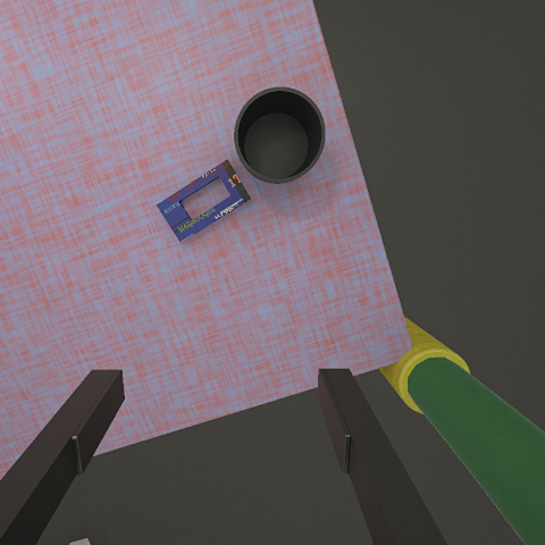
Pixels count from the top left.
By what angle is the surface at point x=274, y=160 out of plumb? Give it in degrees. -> 90
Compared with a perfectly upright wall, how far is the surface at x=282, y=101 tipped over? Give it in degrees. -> 4
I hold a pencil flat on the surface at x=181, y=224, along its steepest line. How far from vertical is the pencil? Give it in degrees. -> 90
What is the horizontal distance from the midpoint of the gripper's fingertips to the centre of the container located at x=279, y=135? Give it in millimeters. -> 143
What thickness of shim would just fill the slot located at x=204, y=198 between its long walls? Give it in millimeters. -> 27
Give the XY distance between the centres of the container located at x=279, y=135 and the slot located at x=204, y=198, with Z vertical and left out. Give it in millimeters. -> 104
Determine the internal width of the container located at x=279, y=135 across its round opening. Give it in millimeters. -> 84
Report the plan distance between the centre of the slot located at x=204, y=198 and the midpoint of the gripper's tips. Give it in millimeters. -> 91
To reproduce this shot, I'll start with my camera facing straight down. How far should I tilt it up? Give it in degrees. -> 10
